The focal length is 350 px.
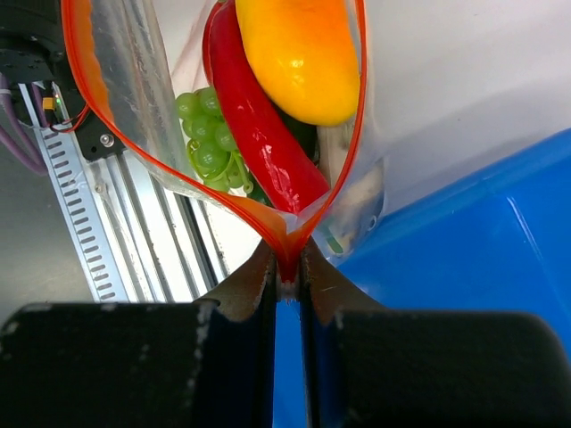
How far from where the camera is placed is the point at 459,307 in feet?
1.116

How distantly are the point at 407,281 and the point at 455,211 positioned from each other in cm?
13.5

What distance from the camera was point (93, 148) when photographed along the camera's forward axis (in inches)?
14.31

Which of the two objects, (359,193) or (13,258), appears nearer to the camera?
(359,193)

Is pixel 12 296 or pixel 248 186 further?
pixel 12 296

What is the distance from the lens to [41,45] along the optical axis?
10.12 inches

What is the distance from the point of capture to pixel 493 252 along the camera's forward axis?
13.15 inches

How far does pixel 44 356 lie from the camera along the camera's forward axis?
0.104 ft

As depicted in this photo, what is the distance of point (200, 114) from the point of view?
23.4 cm

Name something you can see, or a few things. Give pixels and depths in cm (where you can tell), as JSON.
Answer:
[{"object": "yellow squash", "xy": [299, 53], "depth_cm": 17.6}, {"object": "grey fish", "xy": [357, 215], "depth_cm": 19.7}, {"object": "red chili", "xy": [260, 134], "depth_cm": 18.9}, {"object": "orange-red zipper", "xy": [91, 102]}]

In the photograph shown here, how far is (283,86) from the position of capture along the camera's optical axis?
0.184m

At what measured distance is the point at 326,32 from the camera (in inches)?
6.95

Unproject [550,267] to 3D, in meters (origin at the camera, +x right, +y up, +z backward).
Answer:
(0.246, -0.047, -0.324)

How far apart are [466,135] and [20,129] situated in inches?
18.07

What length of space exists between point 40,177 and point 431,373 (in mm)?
447

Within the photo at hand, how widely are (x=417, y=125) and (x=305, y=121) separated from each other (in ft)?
0.587

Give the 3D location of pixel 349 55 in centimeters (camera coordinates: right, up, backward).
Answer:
(3.1, 8.3, -17.9)

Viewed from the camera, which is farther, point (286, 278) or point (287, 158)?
point (287, 158)
